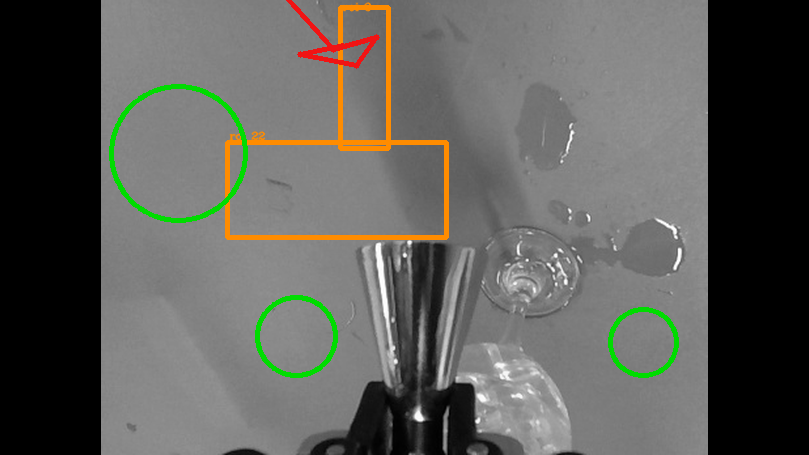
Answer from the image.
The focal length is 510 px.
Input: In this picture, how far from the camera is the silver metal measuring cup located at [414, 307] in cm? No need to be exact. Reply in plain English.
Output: About 13 centimeters from the camera.
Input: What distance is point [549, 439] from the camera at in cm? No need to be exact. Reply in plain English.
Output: Estimated at 27 centimeters.
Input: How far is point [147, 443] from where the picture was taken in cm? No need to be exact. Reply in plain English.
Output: 62 centimeters.
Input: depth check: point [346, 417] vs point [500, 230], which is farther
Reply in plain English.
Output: Point [346, 417] lies farther out.
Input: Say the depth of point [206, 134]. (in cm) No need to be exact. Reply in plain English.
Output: 38 centimeters, roughly.
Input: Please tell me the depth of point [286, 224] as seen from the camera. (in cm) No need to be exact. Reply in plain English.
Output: I'd estimate 39 centimeters.
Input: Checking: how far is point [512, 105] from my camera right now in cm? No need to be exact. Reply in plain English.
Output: I'd say 29 centimeters.
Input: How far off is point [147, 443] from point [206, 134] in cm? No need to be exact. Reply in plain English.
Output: The distance is about 43 centimeters.
